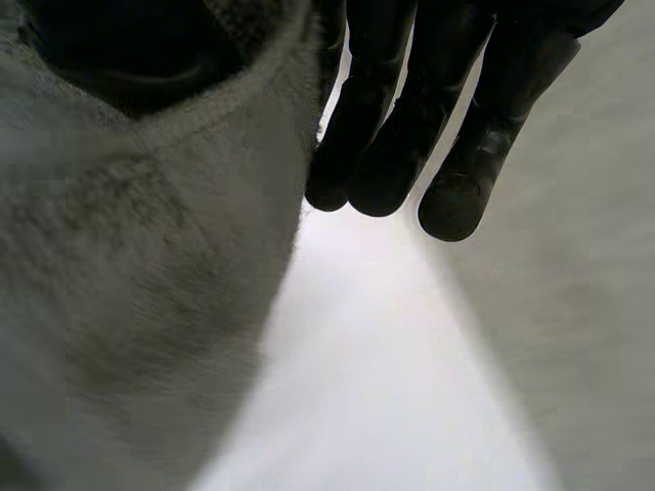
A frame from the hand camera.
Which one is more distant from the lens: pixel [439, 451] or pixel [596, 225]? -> pixel [596, 225]
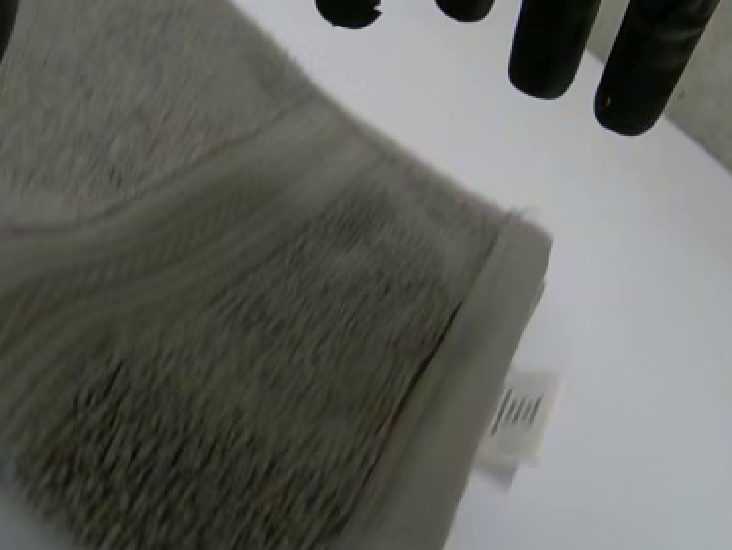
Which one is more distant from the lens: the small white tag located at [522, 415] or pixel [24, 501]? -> the small white tag located at [522, 415]
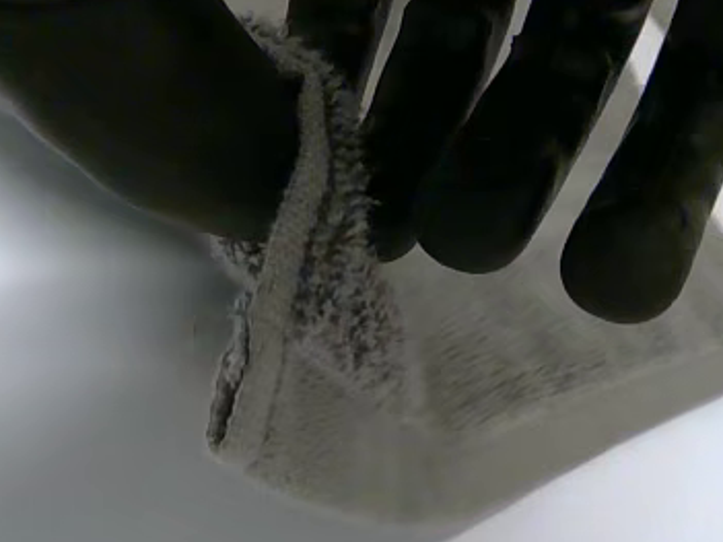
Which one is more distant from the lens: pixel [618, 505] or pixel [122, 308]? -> pixel [618, 505]
